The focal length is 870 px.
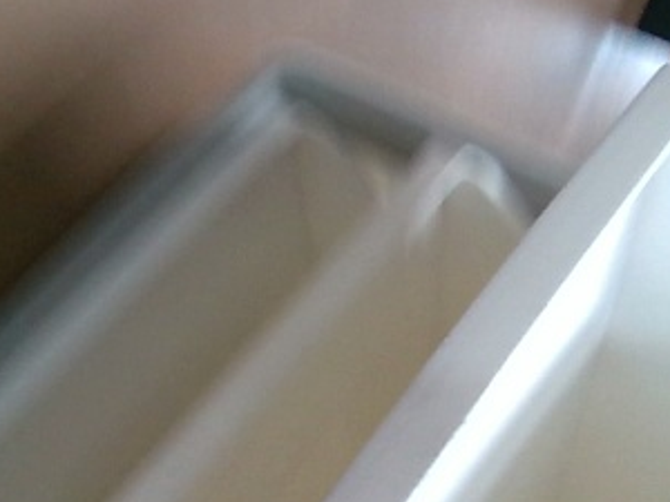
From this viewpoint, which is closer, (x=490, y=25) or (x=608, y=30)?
(x=490, y=25)

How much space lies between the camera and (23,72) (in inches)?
8.91

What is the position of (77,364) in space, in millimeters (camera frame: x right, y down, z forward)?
(-76, 34, 249)

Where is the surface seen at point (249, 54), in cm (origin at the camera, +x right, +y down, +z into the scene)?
(-3.0, -6.7, 30.3)

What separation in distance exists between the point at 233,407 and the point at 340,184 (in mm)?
98

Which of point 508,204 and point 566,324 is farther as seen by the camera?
point 508,204

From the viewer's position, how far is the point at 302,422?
8.87 inches

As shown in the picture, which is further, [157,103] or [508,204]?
[157,103]

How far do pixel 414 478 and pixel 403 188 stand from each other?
0.12 m

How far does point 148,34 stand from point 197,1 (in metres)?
0.02

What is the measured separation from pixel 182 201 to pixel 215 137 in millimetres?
26

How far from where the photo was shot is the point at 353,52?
1.187 feet

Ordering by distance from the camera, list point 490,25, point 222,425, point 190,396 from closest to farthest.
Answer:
point 222,425, point 190,396, point 490,25

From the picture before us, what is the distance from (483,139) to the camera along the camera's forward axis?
0.861ft

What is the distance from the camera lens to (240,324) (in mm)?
276

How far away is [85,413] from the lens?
251 mm

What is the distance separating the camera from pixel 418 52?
16.14 inches

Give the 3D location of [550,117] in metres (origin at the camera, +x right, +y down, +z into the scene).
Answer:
(0.149, -0.092, 0.625)

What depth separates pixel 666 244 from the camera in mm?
229

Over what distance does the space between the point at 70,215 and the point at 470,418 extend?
0.529 ft

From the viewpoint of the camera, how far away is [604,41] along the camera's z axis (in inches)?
25.07

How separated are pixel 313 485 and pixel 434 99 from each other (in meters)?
0.27

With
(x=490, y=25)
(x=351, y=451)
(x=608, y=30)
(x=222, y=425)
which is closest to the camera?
(x=222, y=425)
